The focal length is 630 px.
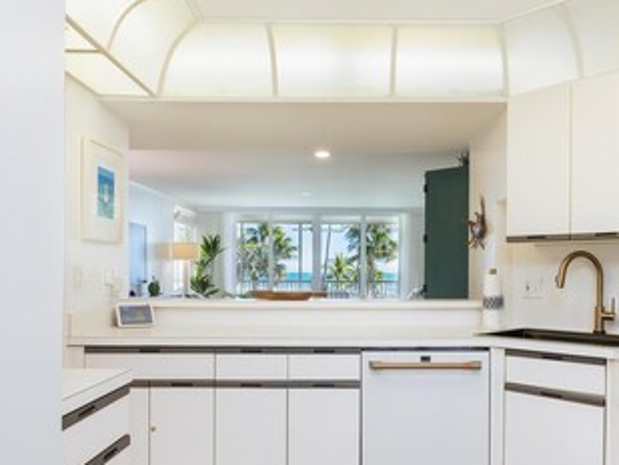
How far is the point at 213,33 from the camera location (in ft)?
10.9

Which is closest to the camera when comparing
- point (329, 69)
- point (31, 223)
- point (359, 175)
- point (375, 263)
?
point (31, 223)

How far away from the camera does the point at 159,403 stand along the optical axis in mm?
3018

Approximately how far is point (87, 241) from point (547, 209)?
7.30 ft

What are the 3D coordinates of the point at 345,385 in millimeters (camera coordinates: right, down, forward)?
(177, 716, 2906)

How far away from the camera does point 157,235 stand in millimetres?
10279

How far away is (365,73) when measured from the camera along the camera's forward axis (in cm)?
329

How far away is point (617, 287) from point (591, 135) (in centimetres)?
79

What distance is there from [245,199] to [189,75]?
7.34 meters

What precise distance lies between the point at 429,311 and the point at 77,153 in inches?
75.9

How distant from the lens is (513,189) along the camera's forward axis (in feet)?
9.77

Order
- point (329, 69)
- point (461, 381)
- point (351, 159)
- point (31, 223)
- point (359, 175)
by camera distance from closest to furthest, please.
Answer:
point (31, 223) < point (461, 381) < point (329, 69) < point (351, 159) < point (359, 175)

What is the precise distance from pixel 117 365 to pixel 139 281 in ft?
21.5

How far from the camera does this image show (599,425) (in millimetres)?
2357

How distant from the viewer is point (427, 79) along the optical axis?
3273mm

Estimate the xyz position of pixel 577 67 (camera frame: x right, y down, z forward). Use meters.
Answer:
(1.31, -0.81, 2.95)

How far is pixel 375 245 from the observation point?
11947 mm

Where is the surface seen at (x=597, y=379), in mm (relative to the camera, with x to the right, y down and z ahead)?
(1165, 594, 2379)

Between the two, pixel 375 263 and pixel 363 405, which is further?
pixel 375 263

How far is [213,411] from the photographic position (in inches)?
117

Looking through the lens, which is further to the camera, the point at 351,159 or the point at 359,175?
the point at 359,175

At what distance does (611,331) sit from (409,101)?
5.11ft

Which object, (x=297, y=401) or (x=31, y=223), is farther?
(x=297, y=401)
